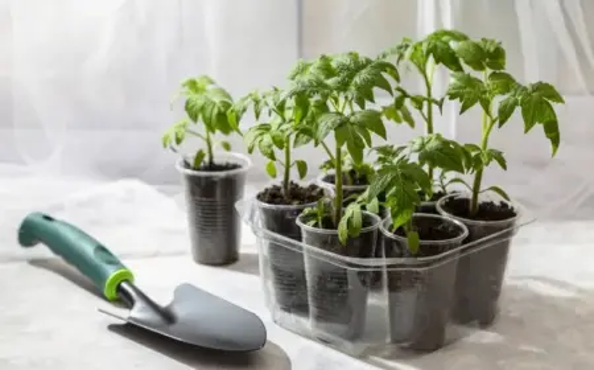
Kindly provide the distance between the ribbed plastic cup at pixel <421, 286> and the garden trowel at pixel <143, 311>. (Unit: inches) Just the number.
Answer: 9.1
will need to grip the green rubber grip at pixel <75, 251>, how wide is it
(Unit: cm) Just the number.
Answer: 3.0
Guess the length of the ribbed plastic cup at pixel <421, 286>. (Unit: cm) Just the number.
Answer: 10.7
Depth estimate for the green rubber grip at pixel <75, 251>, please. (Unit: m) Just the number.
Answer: 1.186
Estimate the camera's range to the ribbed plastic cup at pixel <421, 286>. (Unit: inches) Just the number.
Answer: 42.0
